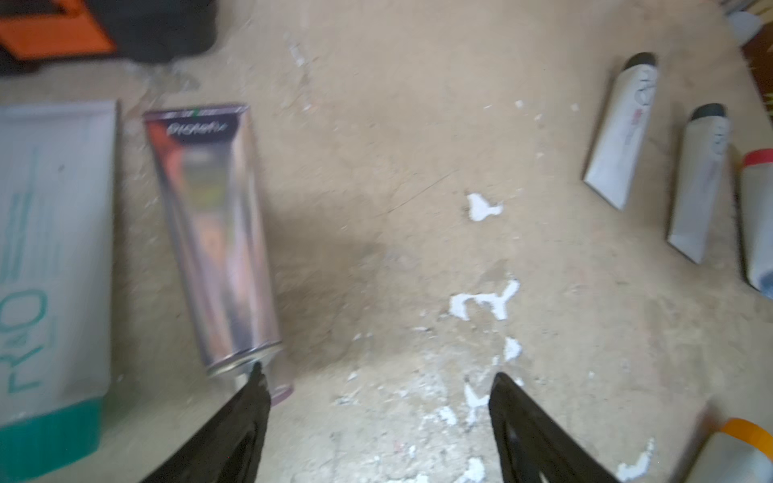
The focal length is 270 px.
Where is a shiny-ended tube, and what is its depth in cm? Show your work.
Position in the image: (202, 141)
Opposite edges: (195, 107), (239, 374)
Span in the image = sqrt((239 - 195)**2 + (374 - 107)**2) = 271 px
True span ~ 14.3 cm
Distance = focal length * true span / span in the image = 270 * 14.3 / 271 = 14.2 cm
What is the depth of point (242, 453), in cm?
8.0
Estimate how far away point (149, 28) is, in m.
0.134
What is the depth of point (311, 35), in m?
0.199
